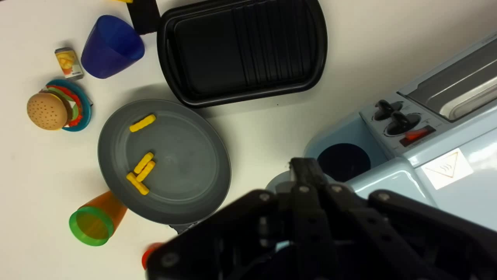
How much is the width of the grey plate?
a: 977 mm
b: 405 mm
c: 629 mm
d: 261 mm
d

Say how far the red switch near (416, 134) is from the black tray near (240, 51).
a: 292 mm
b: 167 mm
a

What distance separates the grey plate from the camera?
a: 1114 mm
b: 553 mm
b

